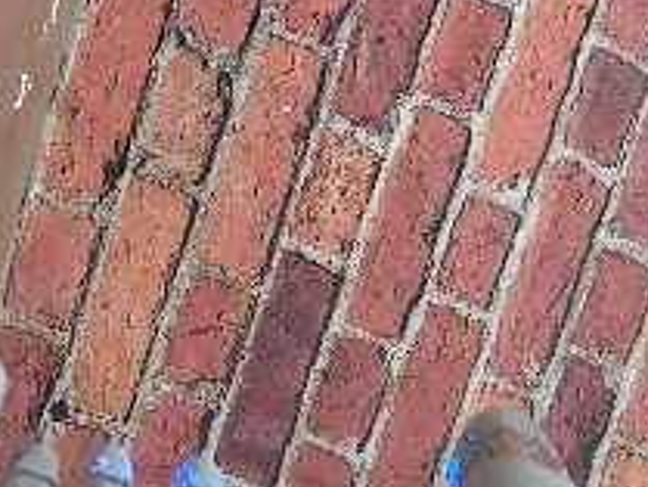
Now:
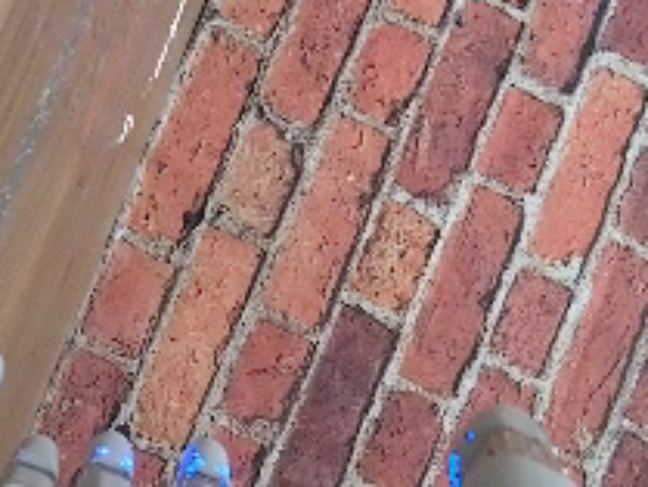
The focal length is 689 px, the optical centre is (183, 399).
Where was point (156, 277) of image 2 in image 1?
[79, 239]
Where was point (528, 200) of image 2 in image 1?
[474, 118]
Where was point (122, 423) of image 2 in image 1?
[59, 399]
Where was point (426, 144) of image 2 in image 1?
[365, 62]
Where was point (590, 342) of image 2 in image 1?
[537, 269]
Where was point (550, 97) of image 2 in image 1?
out of view
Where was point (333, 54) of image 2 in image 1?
out of view
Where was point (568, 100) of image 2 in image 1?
out of view
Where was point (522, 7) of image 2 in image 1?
out of view
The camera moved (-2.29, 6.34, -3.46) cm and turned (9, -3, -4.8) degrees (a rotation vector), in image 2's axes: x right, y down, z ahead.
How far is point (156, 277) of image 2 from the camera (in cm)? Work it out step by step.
Match in image 1: (79, 239)
Lens distortion: small, but non-square pixels can throw off triangulation
Estimated depth: about 60.7 cm
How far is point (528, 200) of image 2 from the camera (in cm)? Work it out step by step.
Match in image 1: (474, 118)
Lens distortion: small, but non-square pixels can throw off triangulation
Estimated depth: about 62.7 cm
